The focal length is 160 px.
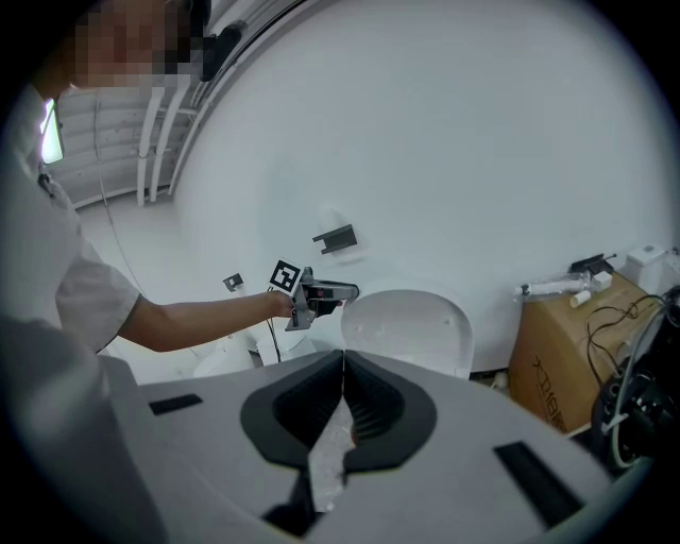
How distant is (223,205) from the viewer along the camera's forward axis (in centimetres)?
102.5

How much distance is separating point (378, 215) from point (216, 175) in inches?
50.93

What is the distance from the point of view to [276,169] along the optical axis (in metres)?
0.743

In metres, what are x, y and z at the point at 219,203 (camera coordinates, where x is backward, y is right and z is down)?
(-1.038, -0.989, -0.565)

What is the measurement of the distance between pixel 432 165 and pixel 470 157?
14.8cm

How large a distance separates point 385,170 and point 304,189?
39.6cm

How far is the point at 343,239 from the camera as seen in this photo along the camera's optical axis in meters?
0.723

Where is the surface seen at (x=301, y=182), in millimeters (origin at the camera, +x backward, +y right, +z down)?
(-722, -208, -457)

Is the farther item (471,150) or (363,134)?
(363,134)

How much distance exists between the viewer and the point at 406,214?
1.986ft

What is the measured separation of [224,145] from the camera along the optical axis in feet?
2.656

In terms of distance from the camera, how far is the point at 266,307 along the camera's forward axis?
13.12 inches

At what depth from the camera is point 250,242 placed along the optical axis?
3.423ft

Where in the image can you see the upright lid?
(409, 329)

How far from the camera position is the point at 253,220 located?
950 millimetres

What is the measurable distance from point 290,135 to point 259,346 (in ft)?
4.200

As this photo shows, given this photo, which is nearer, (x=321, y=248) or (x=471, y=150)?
(x=471, y=150)

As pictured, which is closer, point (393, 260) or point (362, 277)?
point (393, 260)
